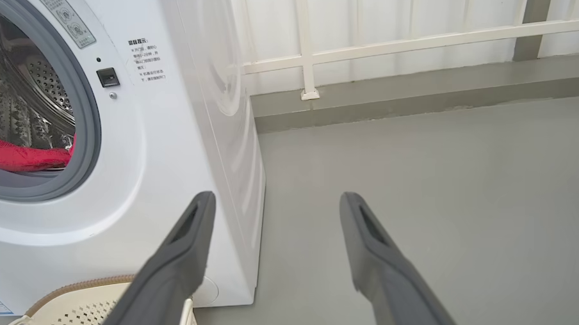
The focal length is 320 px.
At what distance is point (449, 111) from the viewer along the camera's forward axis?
109.6 centimetres

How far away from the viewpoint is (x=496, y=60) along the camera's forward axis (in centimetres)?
124.7

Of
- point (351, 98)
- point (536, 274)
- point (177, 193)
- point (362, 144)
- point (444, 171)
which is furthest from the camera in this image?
point (351, 98)

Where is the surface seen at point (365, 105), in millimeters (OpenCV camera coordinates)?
(265, -200, 1118)

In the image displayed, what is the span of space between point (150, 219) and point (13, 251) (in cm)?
27.7

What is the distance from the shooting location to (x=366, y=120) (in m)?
1.131

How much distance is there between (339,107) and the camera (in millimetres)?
1125

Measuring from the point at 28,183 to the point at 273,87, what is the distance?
936 millimetres

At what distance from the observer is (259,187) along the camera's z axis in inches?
31.04

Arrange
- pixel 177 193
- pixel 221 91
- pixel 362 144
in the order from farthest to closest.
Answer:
pixel 362 144, pixel 221 91, pixel 177 193

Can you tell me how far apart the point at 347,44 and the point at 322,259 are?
0.840 m

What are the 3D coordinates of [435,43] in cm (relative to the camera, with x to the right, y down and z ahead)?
(52.4, -43.0, 113.8)

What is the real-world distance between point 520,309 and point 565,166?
0.458m

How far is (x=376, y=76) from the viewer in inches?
50.79

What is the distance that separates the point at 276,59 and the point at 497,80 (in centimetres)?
76.8

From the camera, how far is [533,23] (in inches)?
43.39

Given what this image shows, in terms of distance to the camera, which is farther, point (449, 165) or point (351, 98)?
point (351, 98)

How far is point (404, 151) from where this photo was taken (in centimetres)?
94.8

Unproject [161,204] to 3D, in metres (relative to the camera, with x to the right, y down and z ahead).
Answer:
(-0.185, 0.061, 0.443)

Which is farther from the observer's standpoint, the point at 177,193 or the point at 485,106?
the point at 485,106

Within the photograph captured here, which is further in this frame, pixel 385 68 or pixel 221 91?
pixel 385 68

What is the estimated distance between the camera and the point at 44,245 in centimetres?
49.1

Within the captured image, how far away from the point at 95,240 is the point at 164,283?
51.4 cm
